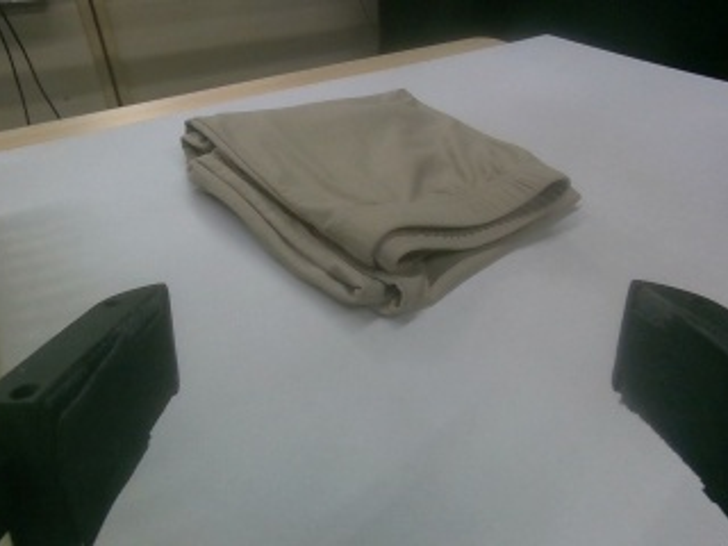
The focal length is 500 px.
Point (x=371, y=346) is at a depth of 21.3 cm.
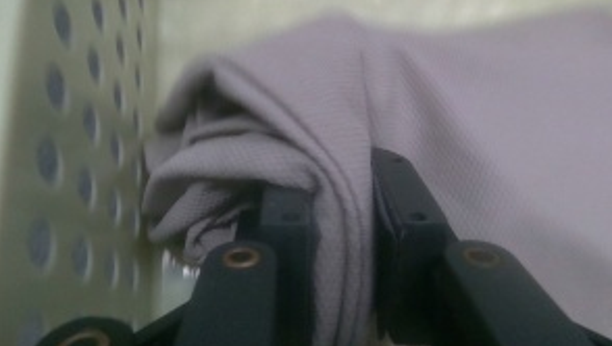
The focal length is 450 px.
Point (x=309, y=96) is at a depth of 10.9 cm.
